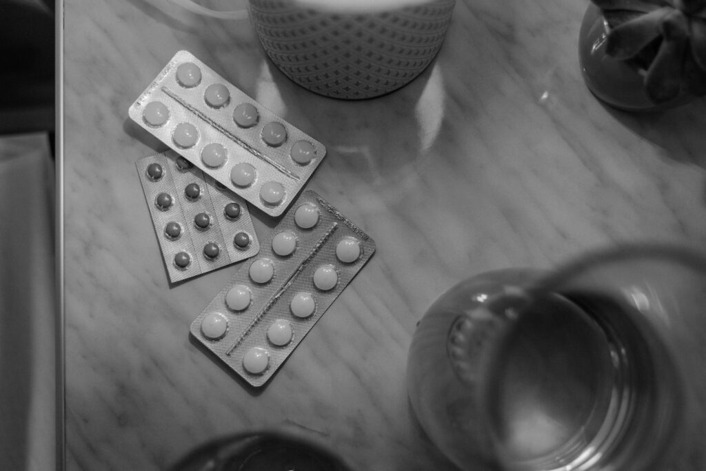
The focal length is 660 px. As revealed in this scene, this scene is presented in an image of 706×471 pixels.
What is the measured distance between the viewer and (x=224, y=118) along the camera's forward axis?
0.41 meters

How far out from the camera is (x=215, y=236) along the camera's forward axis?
0.40 m

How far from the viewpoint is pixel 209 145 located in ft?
1.32

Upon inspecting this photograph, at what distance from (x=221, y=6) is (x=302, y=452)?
0.28 m

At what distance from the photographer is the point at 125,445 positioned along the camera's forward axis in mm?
386

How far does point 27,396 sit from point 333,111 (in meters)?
0.31

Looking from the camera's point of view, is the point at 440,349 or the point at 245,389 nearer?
the point at 440,349

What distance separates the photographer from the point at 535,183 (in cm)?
40

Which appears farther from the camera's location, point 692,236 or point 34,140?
point 34,140

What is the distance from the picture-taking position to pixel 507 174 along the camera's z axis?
15.8 inches

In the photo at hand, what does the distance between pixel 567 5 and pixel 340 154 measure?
171 millimetres

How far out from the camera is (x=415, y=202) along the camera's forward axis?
0.40 metres

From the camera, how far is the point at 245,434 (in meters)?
0.39

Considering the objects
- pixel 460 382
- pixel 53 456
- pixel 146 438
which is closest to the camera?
pixel 460 382

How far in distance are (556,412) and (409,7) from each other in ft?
0.67

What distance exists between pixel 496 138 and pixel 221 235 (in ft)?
0.59

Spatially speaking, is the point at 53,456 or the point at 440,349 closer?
the point at 440,349

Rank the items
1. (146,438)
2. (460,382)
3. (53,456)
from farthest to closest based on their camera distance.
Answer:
(53,456) → (146,438) → (460,382)

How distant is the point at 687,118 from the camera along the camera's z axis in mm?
404

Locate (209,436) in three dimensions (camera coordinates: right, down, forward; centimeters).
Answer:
(-8, 12, 39)

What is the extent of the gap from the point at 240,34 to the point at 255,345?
0.19 meters

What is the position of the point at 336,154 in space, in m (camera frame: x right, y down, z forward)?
(-0.01, -0.05, 0.41)

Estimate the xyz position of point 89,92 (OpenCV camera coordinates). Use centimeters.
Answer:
(-16, -9, 41)
